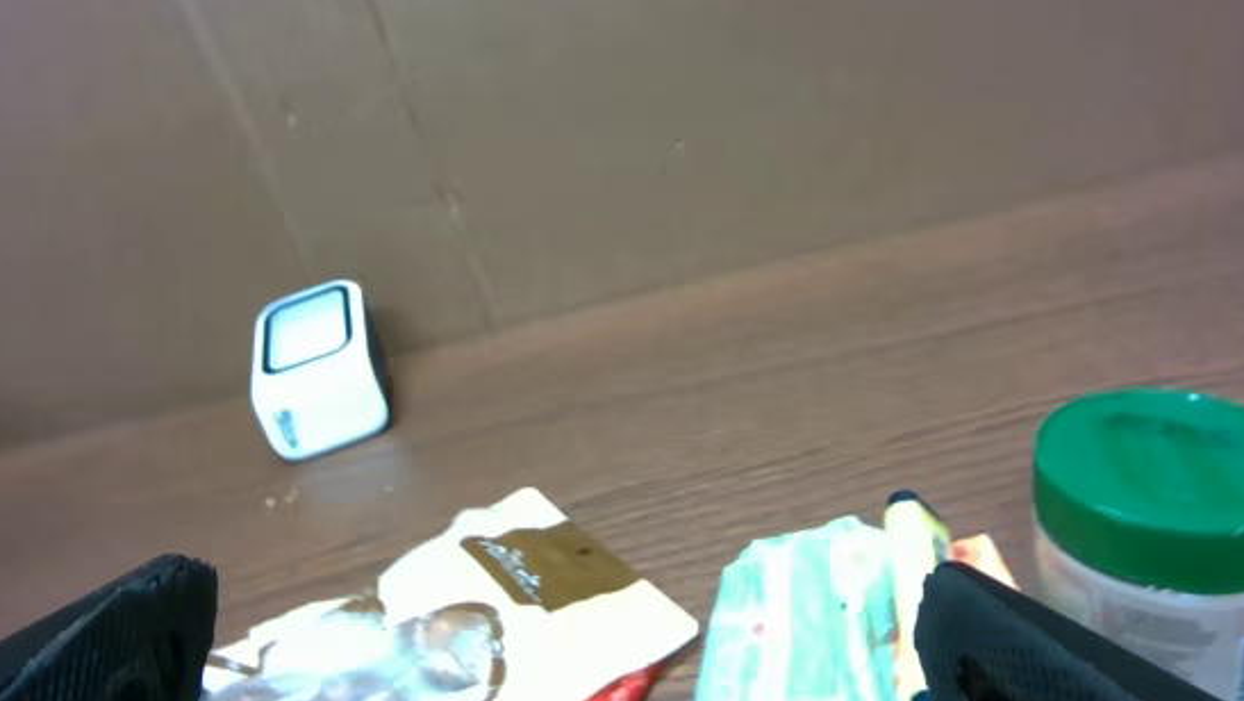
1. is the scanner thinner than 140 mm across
Yes.
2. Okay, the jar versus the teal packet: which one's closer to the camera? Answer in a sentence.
The nearer one is the jar.
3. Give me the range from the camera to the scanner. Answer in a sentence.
Its depth is about 542 mm.
